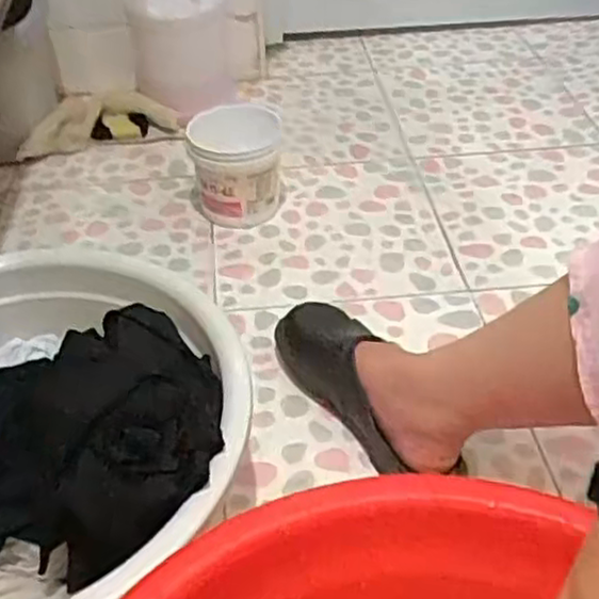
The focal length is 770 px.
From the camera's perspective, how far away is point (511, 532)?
515 mm

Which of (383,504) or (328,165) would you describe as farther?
(328,165)

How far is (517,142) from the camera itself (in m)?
1.142

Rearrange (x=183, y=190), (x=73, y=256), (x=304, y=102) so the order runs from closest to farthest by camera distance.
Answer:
(x=73, y=256) < (x=183, y=190) < (x=304, y=102)

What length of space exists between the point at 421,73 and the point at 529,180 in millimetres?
338

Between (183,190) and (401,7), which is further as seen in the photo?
(401,7)

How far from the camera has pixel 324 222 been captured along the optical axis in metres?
1.028

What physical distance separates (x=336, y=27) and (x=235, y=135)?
0.496 m

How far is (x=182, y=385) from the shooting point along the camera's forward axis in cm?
59.4

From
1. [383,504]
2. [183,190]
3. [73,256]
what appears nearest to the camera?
[383,504]

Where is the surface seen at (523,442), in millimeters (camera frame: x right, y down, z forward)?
(211, 135, 747)

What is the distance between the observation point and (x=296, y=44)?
138.5 cm

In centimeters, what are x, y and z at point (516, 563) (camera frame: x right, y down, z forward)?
(14.1, 17.1, 51.9)

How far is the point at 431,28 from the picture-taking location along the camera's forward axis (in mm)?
1395

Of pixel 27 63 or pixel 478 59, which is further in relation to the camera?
pixel 478 59

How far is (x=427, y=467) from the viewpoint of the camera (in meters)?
0.709

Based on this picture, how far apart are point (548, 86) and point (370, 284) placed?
0.558m

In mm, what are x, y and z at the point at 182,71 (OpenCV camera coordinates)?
(-202, -395, 1307)

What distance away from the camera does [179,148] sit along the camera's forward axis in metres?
1.161

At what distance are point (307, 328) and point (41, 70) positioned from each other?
74.1 cm

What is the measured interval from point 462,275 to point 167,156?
491 mm

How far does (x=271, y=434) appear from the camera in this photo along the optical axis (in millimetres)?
768

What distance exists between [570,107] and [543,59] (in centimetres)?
16.4
